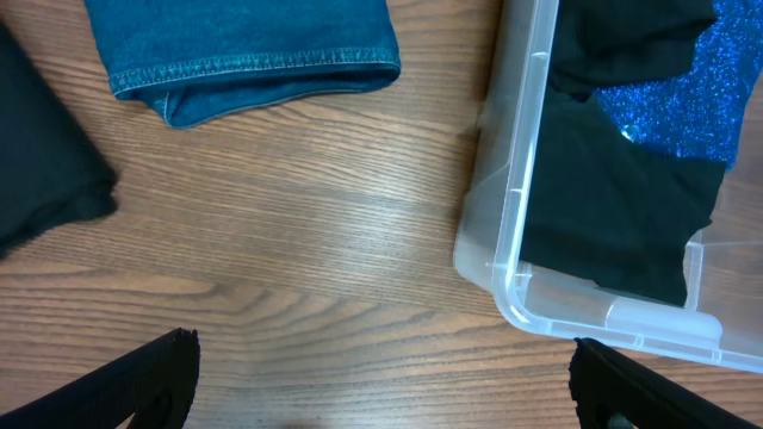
For alignment with the container @ column 682, row 340, what lateral step should the arm take? Round it. Don't use digits.
right by nineteen centimetres
By how much should the gripper move forward to bring its tips level with the denim @ column 208, row 58? Round it. Don't use digits.
twenty-two centimetres
Tell me how far into the scene the container @ column 682, row 340 sits, measured from the camera. Round it. Don't use digits.
twenty-four centimetres
what's the in-plane offset to the denim @ column 208, row 58 from the tool tip's line
Round it. Don't use digits.
left by thirteen centimetres, then up by five centimetres
